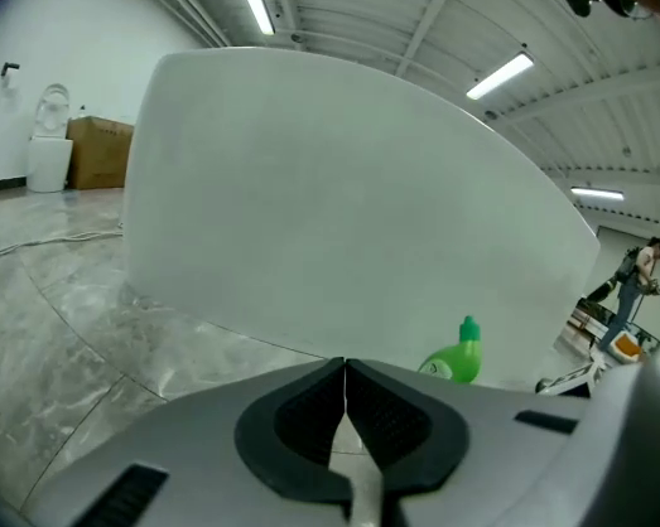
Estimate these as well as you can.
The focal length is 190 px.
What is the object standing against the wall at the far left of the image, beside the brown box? A white toilet
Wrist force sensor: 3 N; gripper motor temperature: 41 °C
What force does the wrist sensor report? 3 N
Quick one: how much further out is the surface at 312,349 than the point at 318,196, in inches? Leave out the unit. 3.5
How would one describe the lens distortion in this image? The image shows strong wide-angle distortion, with straight lines appearing visibly curved.
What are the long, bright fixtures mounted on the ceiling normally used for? Lighting the room
